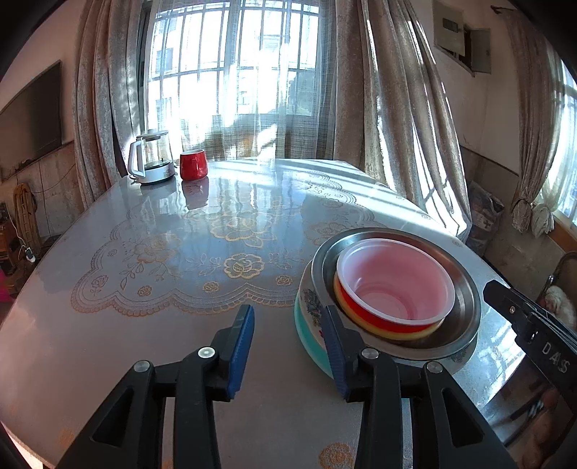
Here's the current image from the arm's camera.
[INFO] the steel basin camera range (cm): 17
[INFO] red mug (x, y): (193, 164)
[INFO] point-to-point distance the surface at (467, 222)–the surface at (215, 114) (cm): 173
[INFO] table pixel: (180, 343)
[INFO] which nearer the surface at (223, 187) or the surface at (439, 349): surface at (439, 349)
